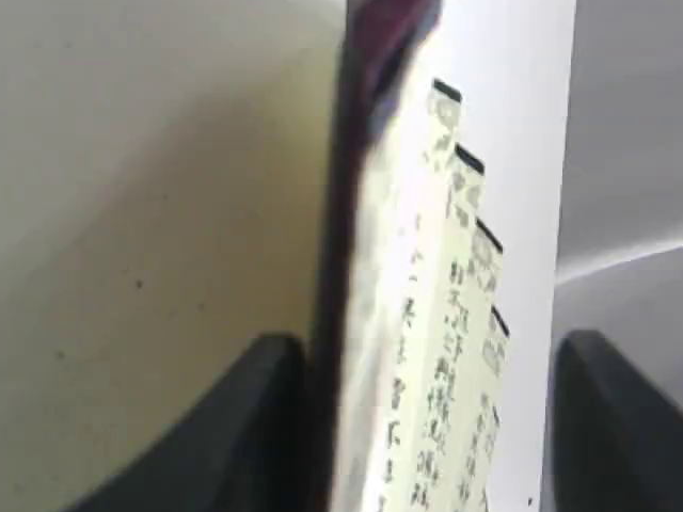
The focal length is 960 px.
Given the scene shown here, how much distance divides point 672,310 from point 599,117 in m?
0.393

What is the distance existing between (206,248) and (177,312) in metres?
0.015

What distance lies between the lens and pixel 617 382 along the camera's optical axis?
101 millimetres

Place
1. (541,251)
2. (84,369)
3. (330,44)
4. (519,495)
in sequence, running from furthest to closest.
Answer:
(519,495) > (541,251) > (330,44) > (84,369)

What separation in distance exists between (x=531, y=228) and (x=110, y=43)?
0.334 metres

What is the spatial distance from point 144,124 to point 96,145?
0.013 meters

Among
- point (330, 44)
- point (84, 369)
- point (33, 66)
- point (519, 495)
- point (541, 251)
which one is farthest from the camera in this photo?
point (519, 495)

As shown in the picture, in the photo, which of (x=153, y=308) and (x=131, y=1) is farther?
(x=153, y=308)

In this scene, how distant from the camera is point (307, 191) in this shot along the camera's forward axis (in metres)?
0.245

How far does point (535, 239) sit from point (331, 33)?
10.64 inches

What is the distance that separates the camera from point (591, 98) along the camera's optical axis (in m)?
1.281

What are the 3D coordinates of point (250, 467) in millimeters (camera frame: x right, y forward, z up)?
(-8, 89, -19)

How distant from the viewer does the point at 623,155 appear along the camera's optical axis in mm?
1321

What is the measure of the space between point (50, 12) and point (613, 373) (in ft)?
0.339

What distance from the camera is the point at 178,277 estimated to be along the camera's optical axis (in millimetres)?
205

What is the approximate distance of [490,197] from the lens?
394 mm

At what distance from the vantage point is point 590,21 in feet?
3.972

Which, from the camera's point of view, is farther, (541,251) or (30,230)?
(541,251)

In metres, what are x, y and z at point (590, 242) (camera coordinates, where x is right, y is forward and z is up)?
(0.382, 1.456, 0.019)

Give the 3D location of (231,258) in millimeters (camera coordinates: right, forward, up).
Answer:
(-25, 222, 0)

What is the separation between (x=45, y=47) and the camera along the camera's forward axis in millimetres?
154

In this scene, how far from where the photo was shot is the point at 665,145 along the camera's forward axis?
1.285m

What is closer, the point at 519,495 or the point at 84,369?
the point at 84,369
